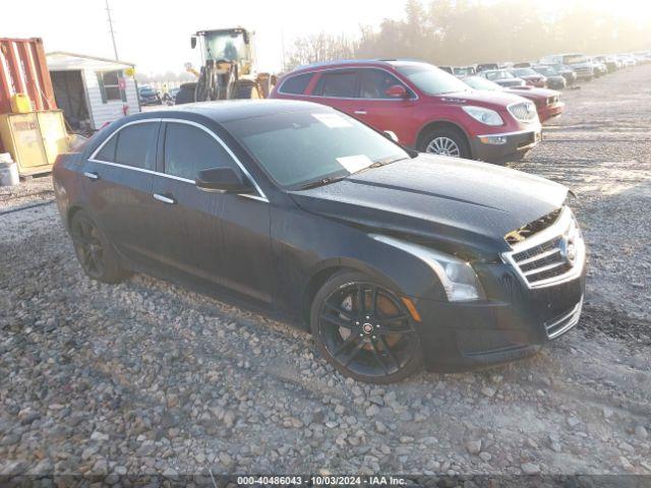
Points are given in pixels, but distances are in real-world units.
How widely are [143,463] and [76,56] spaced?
2162 cm

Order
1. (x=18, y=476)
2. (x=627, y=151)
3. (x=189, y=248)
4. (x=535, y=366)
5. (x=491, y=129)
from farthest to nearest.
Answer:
(x=627, y=151) > (x=491, y=129) > (x=189, y=248) > (x=535, y=366) > (x=18, y=476)

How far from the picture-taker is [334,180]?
137 inches

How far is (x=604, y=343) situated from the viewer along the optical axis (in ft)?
11.1

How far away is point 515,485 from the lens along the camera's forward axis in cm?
233

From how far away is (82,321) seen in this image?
13.7ft

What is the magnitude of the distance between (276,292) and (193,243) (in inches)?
31.9

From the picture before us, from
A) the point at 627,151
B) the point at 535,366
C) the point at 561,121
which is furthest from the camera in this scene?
the point at 561,121

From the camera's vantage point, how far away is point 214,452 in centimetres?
266

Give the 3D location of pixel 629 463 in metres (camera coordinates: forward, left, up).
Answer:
(2.39, -1.41, -1.02)

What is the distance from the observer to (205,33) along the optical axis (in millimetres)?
18141

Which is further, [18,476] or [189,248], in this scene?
[189,248]

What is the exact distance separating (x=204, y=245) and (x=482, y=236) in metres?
1.94

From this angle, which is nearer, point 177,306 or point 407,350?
point 407,350

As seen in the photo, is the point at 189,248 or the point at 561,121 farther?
the point at 561,121

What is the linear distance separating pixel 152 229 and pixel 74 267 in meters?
1.87

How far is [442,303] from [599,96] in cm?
2649

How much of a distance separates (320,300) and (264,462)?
0.97 m

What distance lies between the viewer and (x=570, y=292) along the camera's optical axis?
2918 millimetres

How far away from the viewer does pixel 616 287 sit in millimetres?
4148

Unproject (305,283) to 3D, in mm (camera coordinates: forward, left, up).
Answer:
(3156, 122, -241)

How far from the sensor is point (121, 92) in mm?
21953

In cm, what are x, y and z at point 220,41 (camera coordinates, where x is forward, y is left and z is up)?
(1825, 374, 722)
